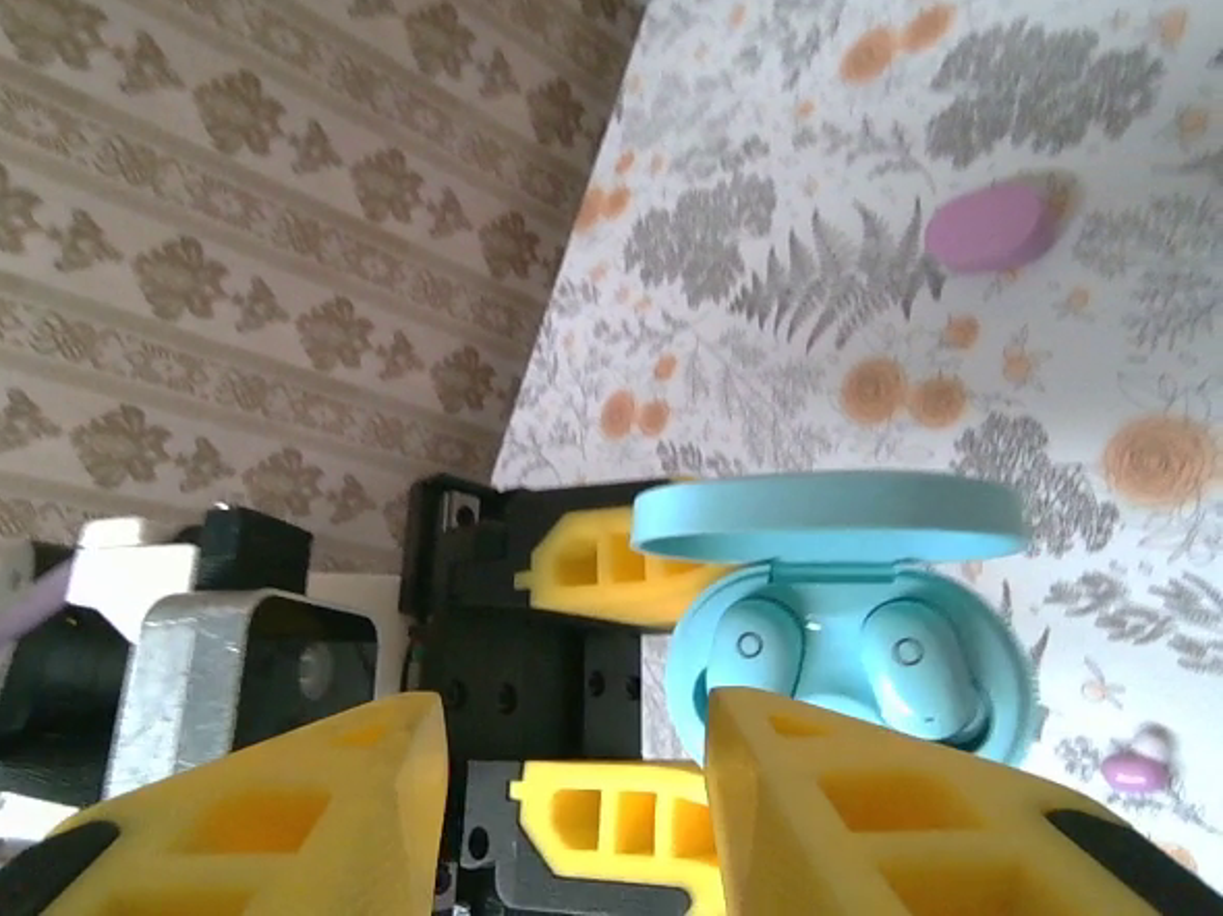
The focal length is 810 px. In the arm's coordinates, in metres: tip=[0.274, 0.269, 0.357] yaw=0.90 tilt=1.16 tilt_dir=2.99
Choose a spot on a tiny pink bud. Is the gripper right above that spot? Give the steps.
Tiny pink bud: pixel (1143, 765)
Where the gripper would land: right of the image
Error right in the image ≈ -0.043 m
Error up in the image ≈ 0.011 m
Image right, in the arm's axes = (cos(yaw), sin(yaw)) = (cos(0.90), sin(0.90)) = (0.622, 0.783)
Image up, in the arm's axes = (-sin(yaw), cos(yaw)) = (-0.783, 0.622)
Move = error right × image right + error up × image up = -0.043 × (0.622, 0.783) + 0.011 × (-0.783, 0.622) = (-0.035, -0.027) m
Goal = tip + move = (0.274, 0.269) + (-0.035, -0.027) = (0.239, 0.242) m
Distance to move = √((-0.035)² + (-0.027)²) = 0.044 m
Lined up (within 0.02 m)? 0.044 ≥ 0.02, so no
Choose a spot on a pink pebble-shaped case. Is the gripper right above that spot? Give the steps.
Pink pebble-shaped case: pixel (996, 226)
Where the gripper would land: right of the image
Error right in the image ≈ -0.023 m
Error up in the image ≈ 0.262 m
Image right, in the arm's axes = (cos(yaw), sin(yaw)) = (cos(0.90), sin(0.90)) = (0.622, 0.783)
Image up, in the arm's axes = (-sin(yaw), cos(yaw)) = (-0.783, 0.622)
Move = error right × image right + error up × image up = -0.023 × (0.622, 0.783) + 0.262 × (-0.783, 0.622) = (-0.219, 0.145) m
Goal = tip + move = (0.274, 0.269) + (-0.219, 0.145) = (0.055, 0.414) m
Distance to move = √((-0.219)² + 0.145²) = 0.263 m
Lined up (within 0.02 m)? 0.263 ≥ 0.02, so no
